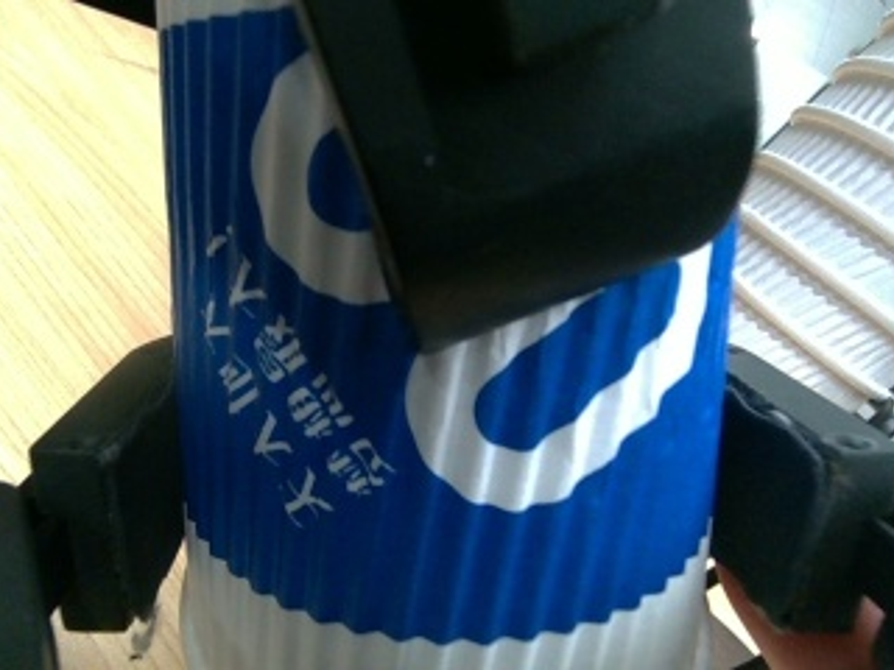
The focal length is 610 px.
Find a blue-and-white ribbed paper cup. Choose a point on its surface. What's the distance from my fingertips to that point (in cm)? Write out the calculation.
Where the fingertips would meet: at (429, 369), depth ≈ 11.2 cm
Blue-and-white ribbed paper cup: at (451, 498), depth ≈ 5.2 cm
Forward = object depth - fingertip depth = 5.2 - 11.2 = -6.0 cm
Right of the fingertips ≈ -0.3 cm
Down from the fingertips ≈ 0.7 cm
Straight-line distance = √(forward² + right² + down²) = √((-6.0)² + (-0.3)² + 0.7²) = 6.0 cm
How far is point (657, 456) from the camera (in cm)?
5.5
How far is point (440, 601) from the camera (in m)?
0.053
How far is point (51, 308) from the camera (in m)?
0.190
